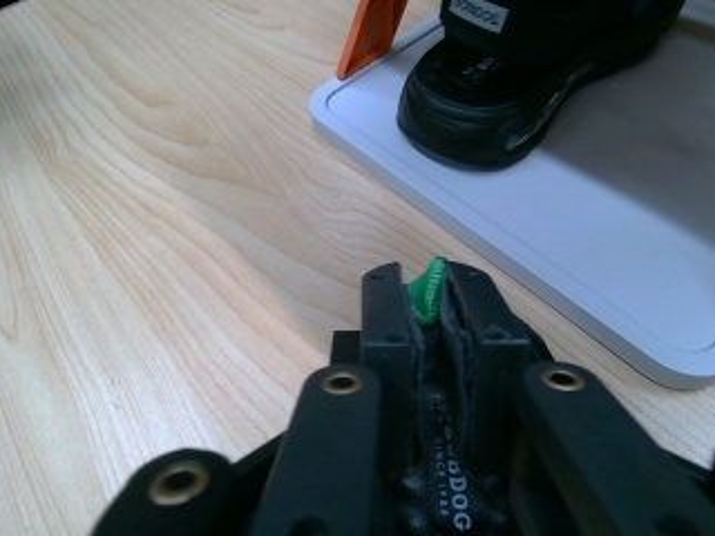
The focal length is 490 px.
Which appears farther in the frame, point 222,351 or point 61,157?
point 61,157

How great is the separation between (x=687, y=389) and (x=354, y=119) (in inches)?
7.95

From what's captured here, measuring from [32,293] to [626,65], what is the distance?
33.1cm

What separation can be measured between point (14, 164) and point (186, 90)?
0.110 m

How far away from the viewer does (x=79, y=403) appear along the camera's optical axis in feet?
0.678

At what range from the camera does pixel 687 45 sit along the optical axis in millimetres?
268

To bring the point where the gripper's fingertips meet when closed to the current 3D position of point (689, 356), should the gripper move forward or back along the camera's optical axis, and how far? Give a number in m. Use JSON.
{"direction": "forward", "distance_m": 0.057}

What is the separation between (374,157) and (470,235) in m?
0.067

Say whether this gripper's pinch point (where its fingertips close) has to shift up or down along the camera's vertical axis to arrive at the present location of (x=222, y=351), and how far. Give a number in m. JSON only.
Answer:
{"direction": "down", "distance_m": 0.029}

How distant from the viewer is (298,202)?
252 millimetres

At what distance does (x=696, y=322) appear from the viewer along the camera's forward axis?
176 mm

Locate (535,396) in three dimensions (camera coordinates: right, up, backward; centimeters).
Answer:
(2.3, -1.7, -6.2)

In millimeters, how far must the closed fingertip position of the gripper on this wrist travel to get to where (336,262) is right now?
120

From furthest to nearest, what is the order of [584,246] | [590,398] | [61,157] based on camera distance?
[61,157]
[584,246]
[590,398]

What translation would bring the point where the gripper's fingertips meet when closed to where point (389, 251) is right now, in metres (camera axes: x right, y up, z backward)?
(0.001, 0.014, -0.116)

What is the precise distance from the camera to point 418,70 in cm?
23.8

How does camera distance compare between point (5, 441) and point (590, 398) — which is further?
point (5, 441)

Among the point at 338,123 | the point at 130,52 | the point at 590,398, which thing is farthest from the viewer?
the point at 130,52

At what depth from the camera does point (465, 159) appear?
0.231 m

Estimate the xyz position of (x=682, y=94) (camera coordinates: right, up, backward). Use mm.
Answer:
(172, 92, -247)

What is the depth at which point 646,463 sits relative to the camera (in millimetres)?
49

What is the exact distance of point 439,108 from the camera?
8.75 inches

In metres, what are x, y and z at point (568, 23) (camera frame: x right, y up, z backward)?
(0.088, 0.102, -0.196)

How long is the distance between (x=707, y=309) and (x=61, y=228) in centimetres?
30.5

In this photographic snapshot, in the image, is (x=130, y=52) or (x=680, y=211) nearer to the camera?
(x=680, y=211)

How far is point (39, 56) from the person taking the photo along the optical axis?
1.195 feet
